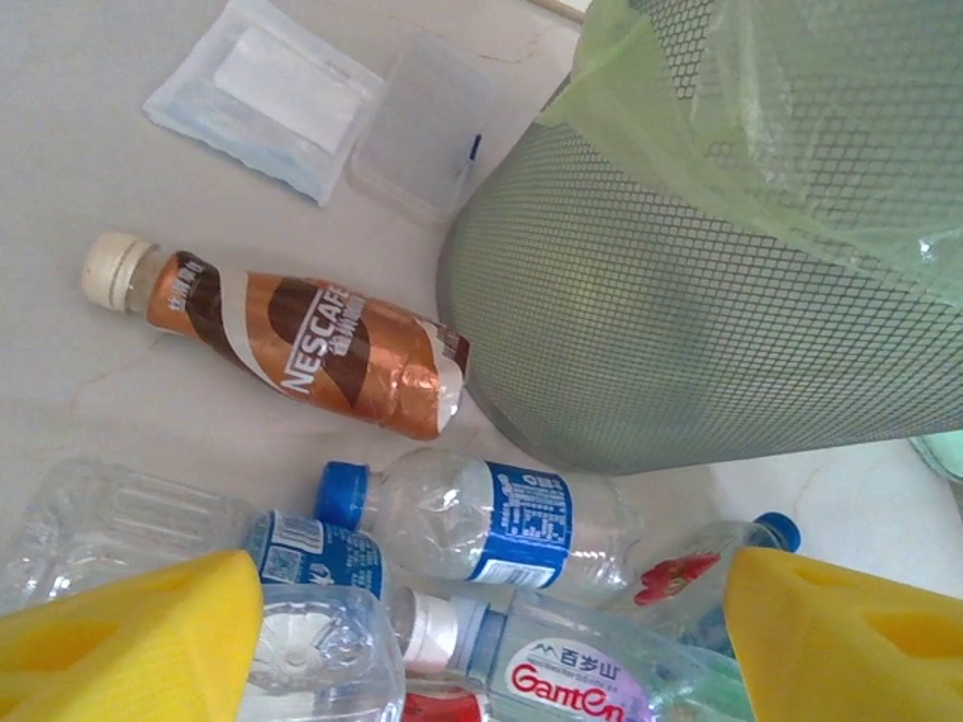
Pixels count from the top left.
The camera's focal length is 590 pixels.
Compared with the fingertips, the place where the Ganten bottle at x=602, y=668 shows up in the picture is lower.
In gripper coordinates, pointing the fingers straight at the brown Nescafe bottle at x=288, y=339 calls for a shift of 3.3 inches left and 1.1 inches down.
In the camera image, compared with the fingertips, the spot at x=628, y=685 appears lower.
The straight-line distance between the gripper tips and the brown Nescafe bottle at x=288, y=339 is 7.1 inches.
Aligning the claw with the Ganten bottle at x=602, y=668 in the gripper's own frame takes 1.9 inches right and 5.9 inches down.
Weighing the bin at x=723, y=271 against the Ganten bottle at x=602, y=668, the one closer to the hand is the bin.
